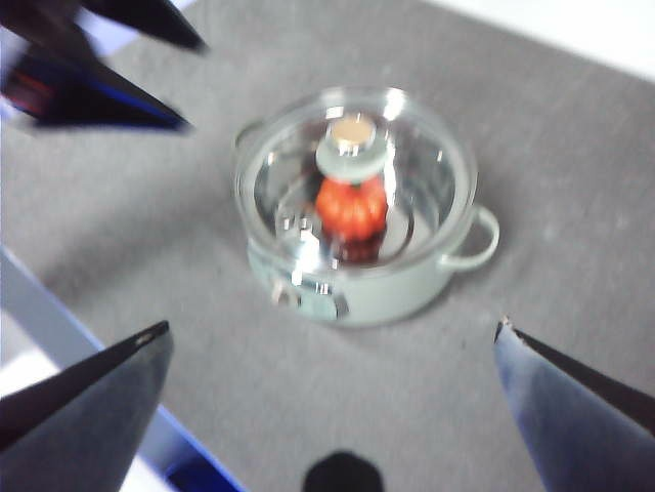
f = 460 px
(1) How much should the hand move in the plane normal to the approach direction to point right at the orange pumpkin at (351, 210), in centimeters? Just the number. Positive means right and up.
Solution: (1.8, -7.0)
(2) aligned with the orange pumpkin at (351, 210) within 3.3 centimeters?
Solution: no
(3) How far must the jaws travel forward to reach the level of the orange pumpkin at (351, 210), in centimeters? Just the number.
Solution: 35.0
